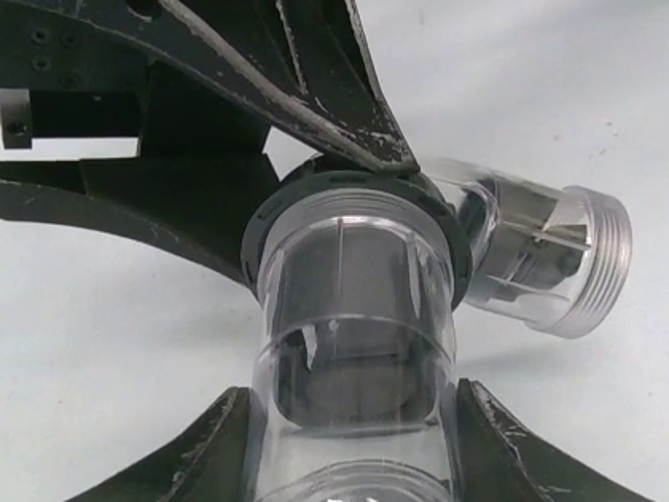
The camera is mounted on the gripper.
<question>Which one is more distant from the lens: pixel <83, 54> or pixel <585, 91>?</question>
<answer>Pixel <585, 91></answer>
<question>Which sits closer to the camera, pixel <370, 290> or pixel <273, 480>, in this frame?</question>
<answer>Pixel <273, 480></answer>
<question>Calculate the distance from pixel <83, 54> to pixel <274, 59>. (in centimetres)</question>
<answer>6.8 centimetres</answer>
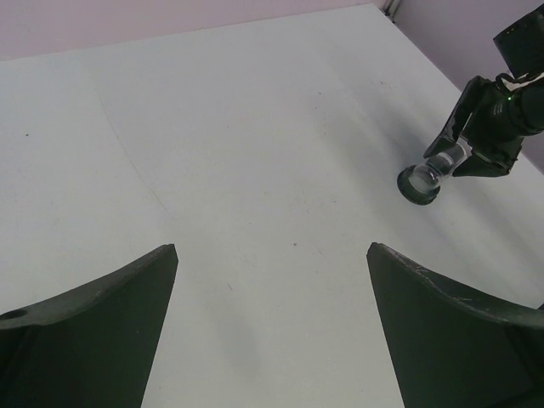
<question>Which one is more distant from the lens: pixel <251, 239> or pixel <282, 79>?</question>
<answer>Pixel <282, 79></answer>
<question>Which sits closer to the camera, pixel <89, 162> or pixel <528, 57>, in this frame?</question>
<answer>Pixel <528, 57></answer>
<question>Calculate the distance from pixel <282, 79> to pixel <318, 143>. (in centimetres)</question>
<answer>15.3 centimetres</answer>
